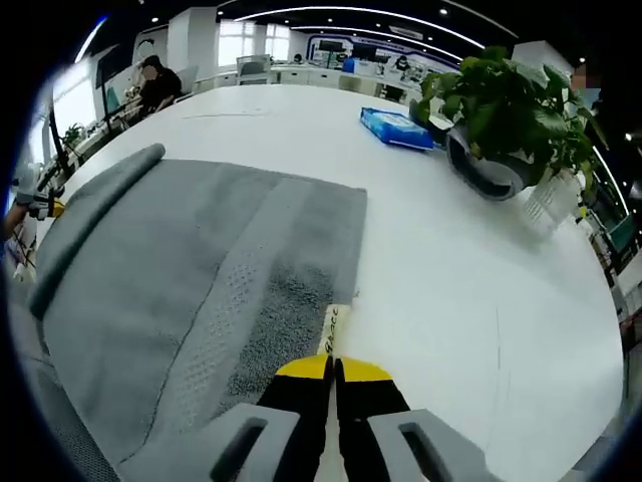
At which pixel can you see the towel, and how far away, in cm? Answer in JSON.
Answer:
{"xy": [191, 291], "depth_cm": 12.8}

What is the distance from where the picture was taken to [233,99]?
1.743 feet

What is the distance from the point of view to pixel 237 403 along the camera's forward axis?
0.09 meters

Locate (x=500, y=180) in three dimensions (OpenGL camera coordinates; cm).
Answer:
(28.2, 12.6, -25.1)

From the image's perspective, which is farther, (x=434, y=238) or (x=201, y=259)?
(x=434, y=238)

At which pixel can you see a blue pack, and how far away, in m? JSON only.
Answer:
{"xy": [396, 126], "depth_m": 0.323}

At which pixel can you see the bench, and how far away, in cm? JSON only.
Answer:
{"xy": [451, 271], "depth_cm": 17.2}

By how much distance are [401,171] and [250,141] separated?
0.794 feet

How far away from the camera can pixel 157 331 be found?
104mm

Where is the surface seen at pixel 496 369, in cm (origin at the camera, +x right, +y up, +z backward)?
(13.7, -9.3, -11.6)

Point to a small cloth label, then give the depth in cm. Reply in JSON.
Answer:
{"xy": [332, 329], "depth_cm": 12.5}

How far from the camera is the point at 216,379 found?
0.316ft

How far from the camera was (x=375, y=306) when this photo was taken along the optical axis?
0.14 meters

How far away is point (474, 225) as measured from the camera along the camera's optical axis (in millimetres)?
224

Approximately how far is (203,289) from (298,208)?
4.33 inches

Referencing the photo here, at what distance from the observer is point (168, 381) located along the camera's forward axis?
0.287ft

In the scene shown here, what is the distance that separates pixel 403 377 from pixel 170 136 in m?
0.59

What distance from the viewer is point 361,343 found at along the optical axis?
12.6cm

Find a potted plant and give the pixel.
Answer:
[502,110]

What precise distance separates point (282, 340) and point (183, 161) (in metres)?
0.30

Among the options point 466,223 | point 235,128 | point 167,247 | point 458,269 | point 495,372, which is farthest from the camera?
point 235,128

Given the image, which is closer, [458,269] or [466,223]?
[458,269]
